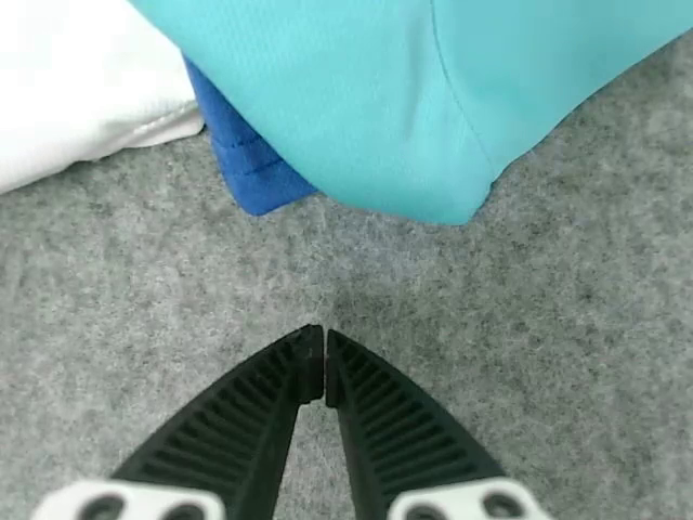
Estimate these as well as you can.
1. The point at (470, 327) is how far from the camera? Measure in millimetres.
Roughly 137 millimetres.
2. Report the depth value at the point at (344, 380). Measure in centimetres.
It's 10.6 centimetres away.
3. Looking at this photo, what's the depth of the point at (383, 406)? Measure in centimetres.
Depth: 9.8 centimetres.
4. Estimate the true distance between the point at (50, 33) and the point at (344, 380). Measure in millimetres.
Approximately 131 millimetres.
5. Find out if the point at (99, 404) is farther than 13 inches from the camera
no
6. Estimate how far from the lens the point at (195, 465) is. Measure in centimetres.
Around 8.1 centimetres.
